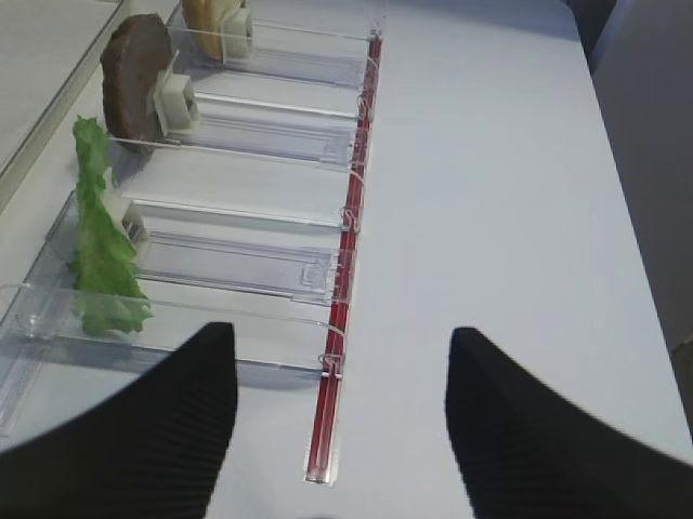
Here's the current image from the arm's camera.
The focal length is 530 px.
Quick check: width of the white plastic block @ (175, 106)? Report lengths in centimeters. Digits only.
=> 2.9
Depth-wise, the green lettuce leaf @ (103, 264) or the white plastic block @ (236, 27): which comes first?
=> green lettuce leaf
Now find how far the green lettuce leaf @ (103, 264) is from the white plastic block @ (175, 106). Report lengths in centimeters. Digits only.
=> 15.5
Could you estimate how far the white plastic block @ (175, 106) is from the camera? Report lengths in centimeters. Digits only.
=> 37.3
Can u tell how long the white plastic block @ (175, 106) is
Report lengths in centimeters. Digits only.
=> 4.5
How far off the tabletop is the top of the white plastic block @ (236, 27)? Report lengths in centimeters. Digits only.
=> 4.7
